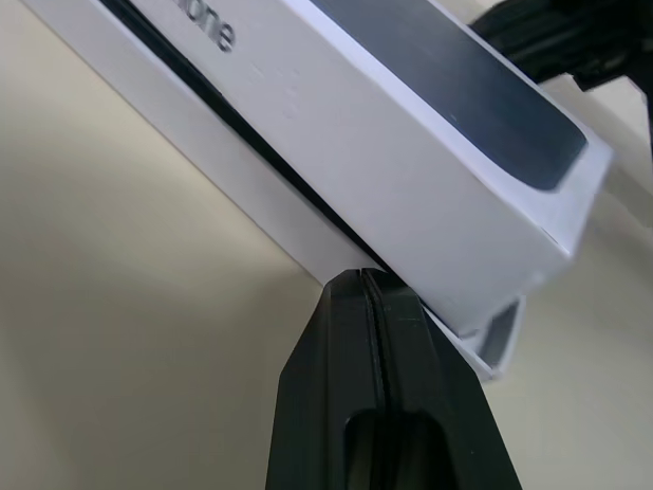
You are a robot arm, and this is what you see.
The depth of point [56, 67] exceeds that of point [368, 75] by 1.2 inches.
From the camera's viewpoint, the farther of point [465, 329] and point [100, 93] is point [100, 93].
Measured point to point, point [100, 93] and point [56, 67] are 0.5 inches apart.
